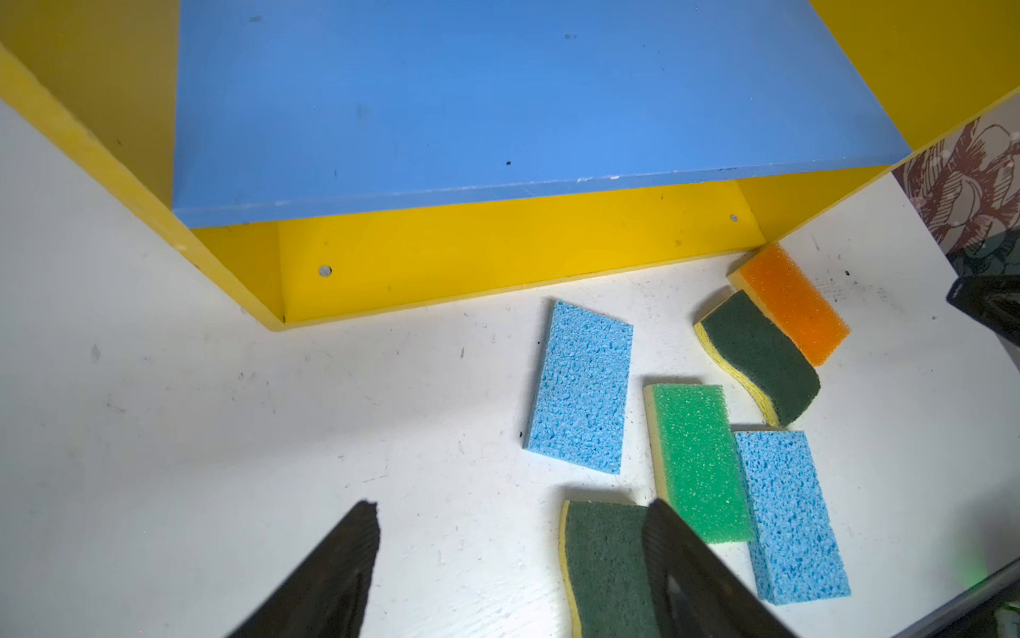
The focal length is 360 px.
Input: Would the light blue sponge at column 575, row 433 make it through a 9.4 centimeters-wide passage? (Y/N)
Output: Y
Input: what length is the light blue sponge at column 575, row 433
Output: approx. 11.9 centimeters
Input: Which one is closer up, the light blue sponge at column 575, row 433 or the orange sponge at column 770, row 277?
Output: the light blue sponge
